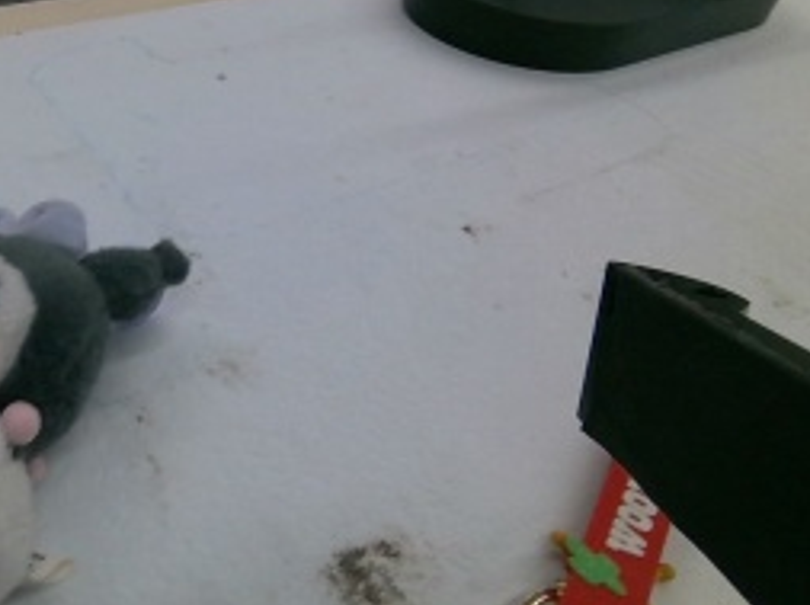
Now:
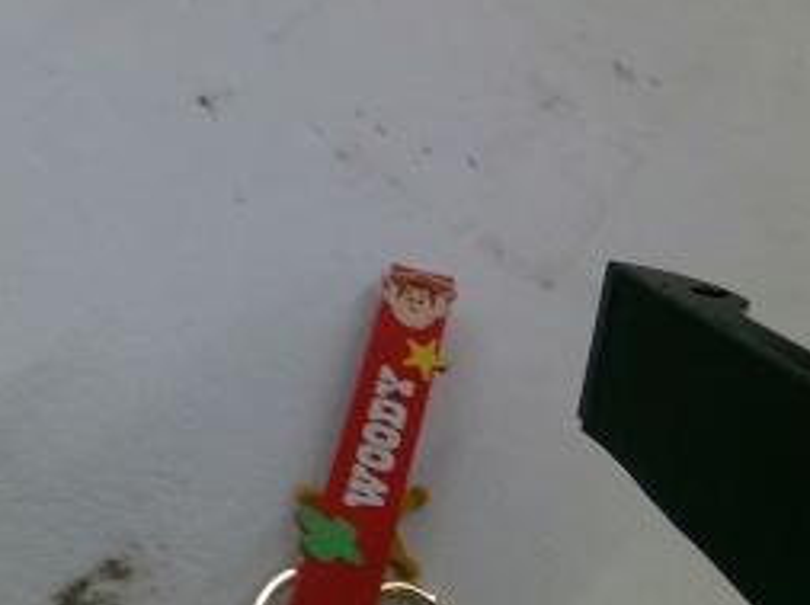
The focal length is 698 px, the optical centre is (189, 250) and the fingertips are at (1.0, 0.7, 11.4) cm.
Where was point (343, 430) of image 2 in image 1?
[600, 496]
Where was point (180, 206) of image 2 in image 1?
[447, 299]
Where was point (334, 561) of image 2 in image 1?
[600, 585]
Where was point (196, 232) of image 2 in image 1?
[460, 321]
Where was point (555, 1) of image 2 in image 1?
[784, 228]
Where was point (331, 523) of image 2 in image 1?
[596, 555]
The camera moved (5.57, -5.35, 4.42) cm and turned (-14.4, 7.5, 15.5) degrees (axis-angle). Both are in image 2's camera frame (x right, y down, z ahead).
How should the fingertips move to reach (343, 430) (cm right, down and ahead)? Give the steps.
Match in image 1: (600, 496)
Lens distortion: small
Corrected for the turn = (600, 496) rotated by (14.4, -7.5, -15.5) degrees = (497, 210)
Disparity in y = 210 - 430 = -220 px
Pixels from centre = 210 - 250 = -40 px
Depth = (focal length * move down - pixels from centre * move ahead) / disparity = (698 * (-5.35) - (-40) * 4.42) / (-220) = (-3734.3 - (-176.8)) / (-220) = -3557.5 / (-220) = 16.2 cm
Right of the camera = (x - centre x) * depth / focal length = (343 - 189) * 16.2 / 698 = 3.6 cm
Down from the camera = (y - centre y) * depth / focal length = (430 - 250) * 16.2 / 698 = 4.2 cm
From the fingertips = (right, down, depth) - fingertips = (3.6, 4.2, 16.2) - (1.0, 0.7, 11.4) = (2.6, 3.5, 4.8) cm
Would closing now pinch that exact spot? no
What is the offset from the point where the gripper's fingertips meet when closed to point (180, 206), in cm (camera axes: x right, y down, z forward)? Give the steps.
Match in image 1: (447, 299)
Lens distortion: small
Corrected for the turn = (447, 299) rotated by (14.4, -7.5, -15.5) degrees = (333, 67)
Disparity in x = 333 - 180 = 153 px
Pixels from centre = 333 - 189 = 144 px
Depth = (focal length * move right - pixels from centre * move ahead) / disparity = (698 * 5.57 - 144 * 4.42) / 153 = (3887.86 - 636.48) / 153 = 3251.38 / 153 = 21.3 cm
Right of the camera = (x - centre x) * depth / focal length = (180 - 189) * 21.3 / 698 = -0.3 cm
Down from the camera = (y - centre y) * depth / focal length = (206 - 250) * 21.3 / 698 = -1.3 cm
From the fingertips = (right, down, depth) - fingertips = (-0.3, -1.3, 21.3) - (1.0, 0.7, 11.4) = (-1.3, -2.0, 9.9) cm
Would closing now pinch that exact spot? no
